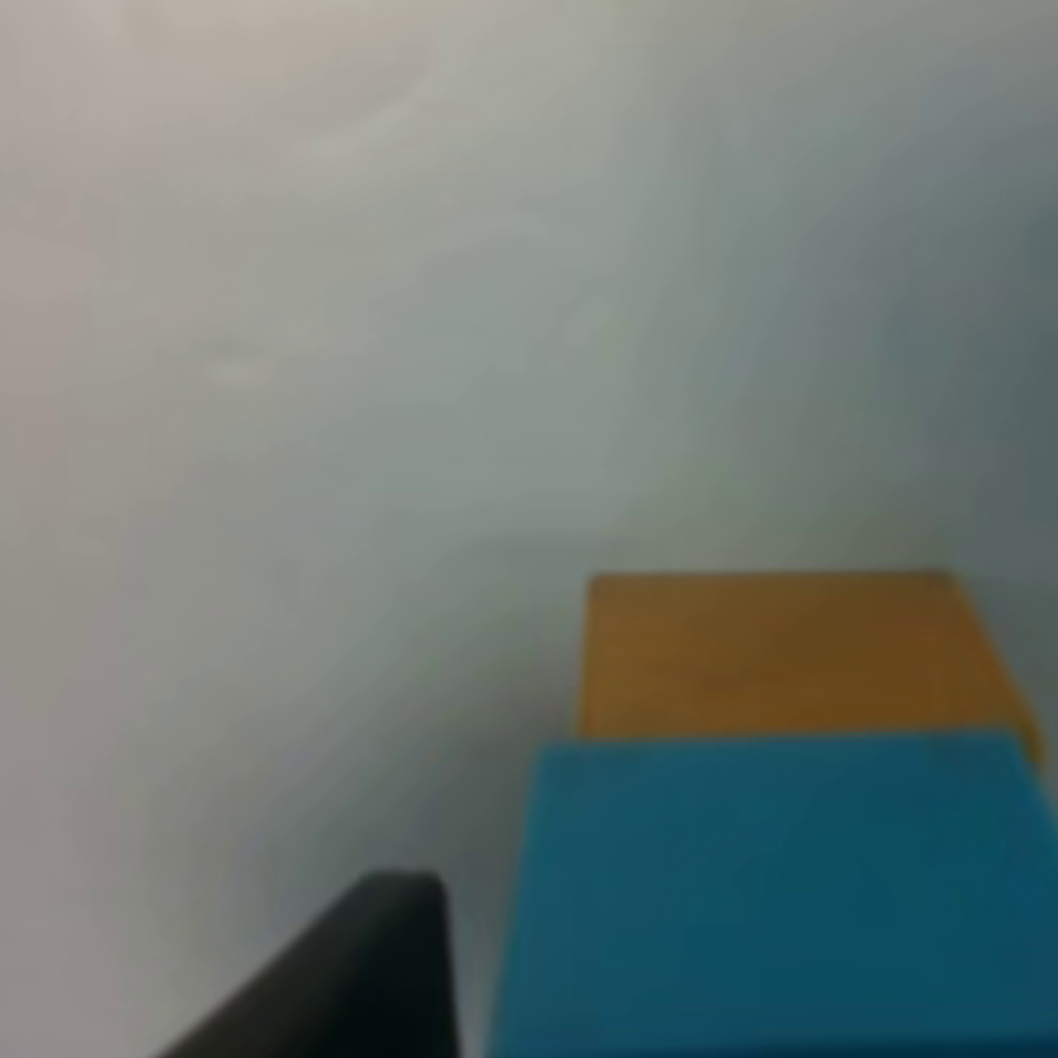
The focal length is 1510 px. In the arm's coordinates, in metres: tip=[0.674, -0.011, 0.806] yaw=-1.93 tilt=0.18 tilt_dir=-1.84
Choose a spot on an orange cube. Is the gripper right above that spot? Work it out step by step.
Orange cube: pixel (798, 650)
Where the gripper would land: (813, 959)
Offset right in the image ≈ 0.008 m
Offset up in the image ≈ 0.008 m
Image right, in the arm's axes = (cos(yaw), sin(yaw)) = (cos(-1.93), sin(-1.93)) = (-0.352, -0.936)
Image up, in the arm's axes = (-sin(yaw), cos(yaw)) = (0.936, -0.352)
Move = offset right · image right + offset up · image up = 0.008 · (-0.352, -0.936) + 0.008 · (0.936, -0.352) = (0.005, -0.010) m
Goal = tip + move = (0.674, -0.011) + (0.005, -0.010) = (0.679, -0.021) m
Length of the move = √(0.005² + (-0.010)²) = 0.011 m
Lined up (within 0.02 m)? 0.011 < 0.02, so yes
